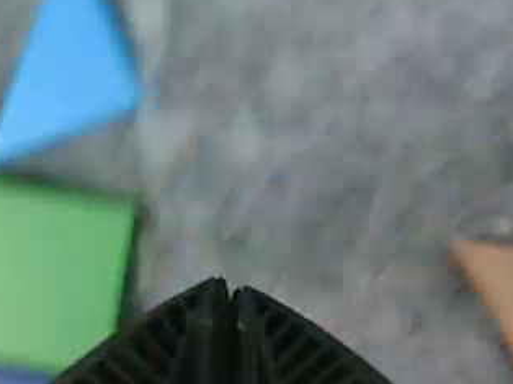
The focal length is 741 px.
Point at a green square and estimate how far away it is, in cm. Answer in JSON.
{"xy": [28, 270], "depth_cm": 14.6}
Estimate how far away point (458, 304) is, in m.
0.165
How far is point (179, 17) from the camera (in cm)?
14.8
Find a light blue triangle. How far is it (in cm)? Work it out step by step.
Pixel: (71, 66)
Endpoints: (24, 47), (139, 90)
Apparent size = √((139 - 24)² + (90 - 47)²) = 123 px
Actual size ≈ 2.3 cm
Distance from the camera = focal length × actual size / apparent size = 741 × 2.3 / 123 = 13.9 cm
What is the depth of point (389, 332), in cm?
16.5
